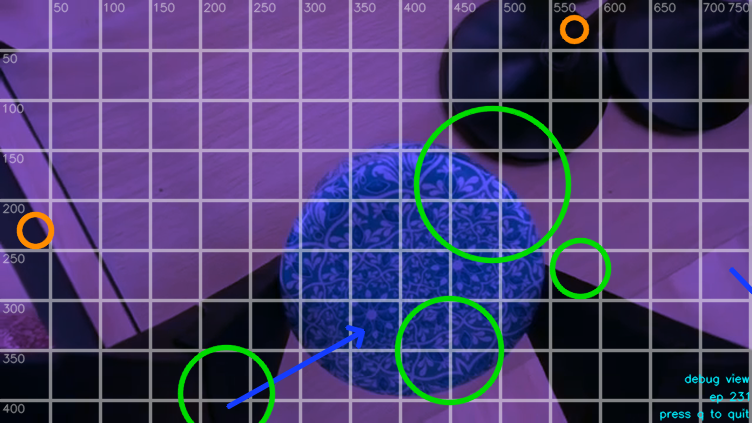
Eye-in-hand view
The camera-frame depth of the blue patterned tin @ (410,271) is 81 millimeters.
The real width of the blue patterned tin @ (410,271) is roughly 57 millimeters.
